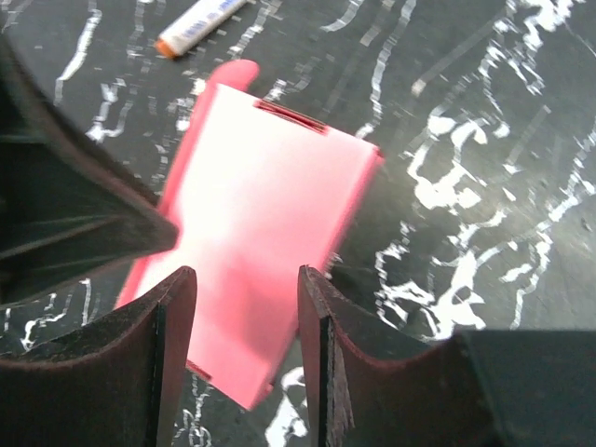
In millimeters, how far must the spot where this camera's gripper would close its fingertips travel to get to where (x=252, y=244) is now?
32

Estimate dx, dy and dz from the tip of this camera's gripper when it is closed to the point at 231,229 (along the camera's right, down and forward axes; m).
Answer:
(-0.010, -0.016, 0.034)

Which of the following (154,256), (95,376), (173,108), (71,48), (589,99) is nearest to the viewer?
(95,376)

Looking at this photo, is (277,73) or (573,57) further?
(277,73)

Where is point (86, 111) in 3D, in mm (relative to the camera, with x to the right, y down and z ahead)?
(-131, -69, 239)

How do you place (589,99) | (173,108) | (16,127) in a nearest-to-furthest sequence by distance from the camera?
(16,127) → (589,99) → (173,108)

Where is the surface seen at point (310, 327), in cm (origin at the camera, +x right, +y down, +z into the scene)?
(0.3, 2.9, 11.3)

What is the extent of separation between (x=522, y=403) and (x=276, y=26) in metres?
0.208

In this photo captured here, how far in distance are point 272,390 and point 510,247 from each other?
0.128 metres

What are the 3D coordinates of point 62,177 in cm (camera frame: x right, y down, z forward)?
(-8.0, -1.6, 13.0)

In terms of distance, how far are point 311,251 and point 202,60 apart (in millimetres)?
124

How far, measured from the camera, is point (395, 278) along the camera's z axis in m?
0.185

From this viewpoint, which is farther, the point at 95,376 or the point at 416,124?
the point at 416,124

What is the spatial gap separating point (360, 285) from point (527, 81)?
0.358 feet

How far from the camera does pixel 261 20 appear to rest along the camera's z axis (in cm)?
20.6

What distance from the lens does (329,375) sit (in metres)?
0.084

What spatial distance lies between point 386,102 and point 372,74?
0.015m

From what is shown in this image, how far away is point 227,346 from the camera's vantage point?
7.10 inches

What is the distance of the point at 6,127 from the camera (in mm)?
109

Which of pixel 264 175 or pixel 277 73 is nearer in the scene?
pixel 264 175

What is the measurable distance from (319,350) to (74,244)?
4.22 inches

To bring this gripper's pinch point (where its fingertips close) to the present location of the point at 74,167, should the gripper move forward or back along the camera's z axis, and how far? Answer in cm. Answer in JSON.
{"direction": "back", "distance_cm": 1.9}

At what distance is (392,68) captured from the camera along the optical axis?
187mm

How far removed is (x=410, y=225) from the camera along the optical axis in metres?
0.184

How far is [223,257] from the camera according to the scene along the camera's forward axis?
0.598 feet

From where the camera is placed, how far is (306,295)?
0.119m

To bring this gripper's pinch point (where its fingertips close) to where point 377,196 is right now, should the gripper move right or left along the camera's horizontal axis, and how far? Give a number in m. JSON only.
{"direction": "right", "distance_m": 0.056}
